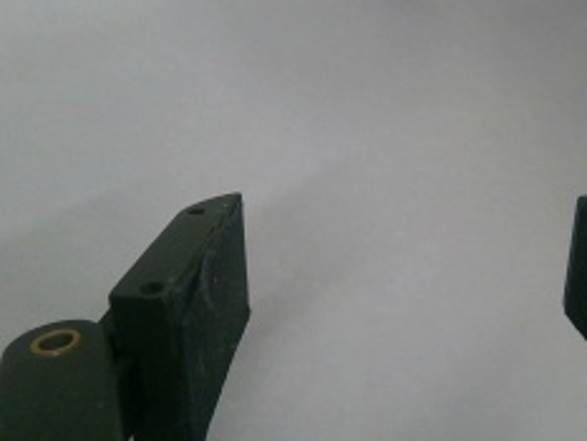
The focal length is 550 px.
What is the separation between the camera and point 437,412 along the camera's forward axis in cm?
15.1

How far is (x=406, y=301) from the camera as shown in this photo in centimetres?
16.4

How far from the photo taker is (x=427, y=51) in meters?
0.221

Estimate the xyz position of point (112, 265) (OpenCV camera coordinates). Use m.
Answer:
(-0.044, 0.011, 0.140)

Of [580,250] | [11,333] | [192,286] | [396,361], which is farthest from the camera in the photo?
[396,361]

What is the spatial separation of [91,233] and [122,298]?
0.078 metres

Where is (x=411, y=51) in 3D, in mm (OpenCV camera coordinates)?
(48, -68, 218)

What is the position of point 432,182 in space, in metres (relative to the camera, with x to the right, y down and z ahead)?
(0.049, -0.013, 0.190)

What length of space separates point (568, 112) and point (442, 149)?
0.276 ft

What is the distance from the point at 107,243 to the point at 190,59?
6.8cm

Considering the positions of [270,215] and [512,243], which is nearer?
[270,215]

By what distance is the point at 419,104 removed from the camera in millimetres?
205

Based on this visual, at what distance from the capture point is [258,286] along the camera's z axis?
0.495ft

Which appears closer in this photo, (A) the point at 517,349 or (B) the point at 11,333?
(B) the point at 11,333

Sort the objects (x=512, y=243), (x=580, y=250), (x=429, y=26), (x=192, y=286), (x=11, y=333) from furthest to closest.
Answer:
(x=429, y=26)
(x=512, y=243)
(x=11, y=333)
(x=580, y=250)
(x=192, y=286)

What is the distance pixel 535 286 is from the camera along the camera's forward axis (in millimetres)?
185

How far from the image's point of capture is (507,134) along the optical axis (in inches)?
8.51

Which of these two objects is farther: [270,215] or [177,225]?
[270,215]

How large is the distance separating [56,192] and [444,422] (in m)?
0.121

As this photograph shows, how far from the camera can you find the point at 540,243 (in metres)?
0.195

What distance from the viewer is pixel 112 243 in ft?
0.470

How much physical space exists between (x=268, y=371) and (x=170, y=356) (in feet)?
0.243

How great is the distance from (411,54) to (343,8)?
0.106 ft
